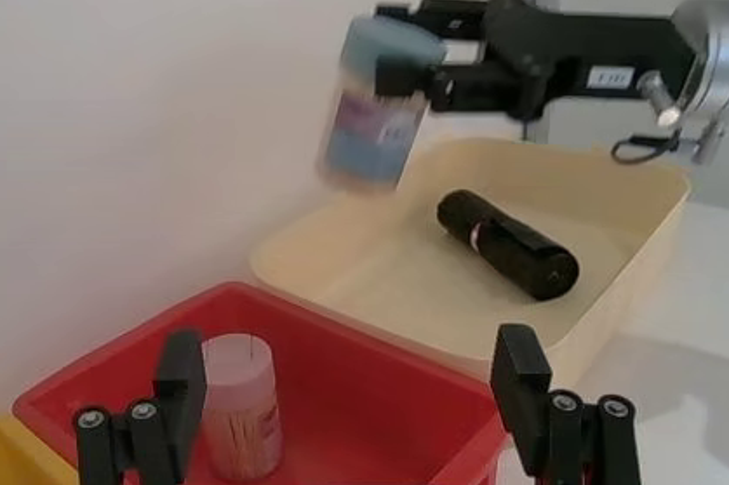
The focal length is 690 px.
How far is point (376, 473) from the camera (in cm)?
43.8
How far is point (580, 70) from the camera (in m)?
0.32
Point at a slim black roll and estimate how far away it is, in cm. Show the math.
Location: (507, 244)
Endpoints: (492, 267), (520, 221)
Size in the image = sqrt((520 - 492)^2 + (267 - 221)^2) = 54 px
Physical size: about 4.9 cm
Distance from the camera = focal length * physical size / size in the image = 690 * 4.9 / 54 = 62.6 cm
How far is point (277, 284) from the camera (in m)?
0.56
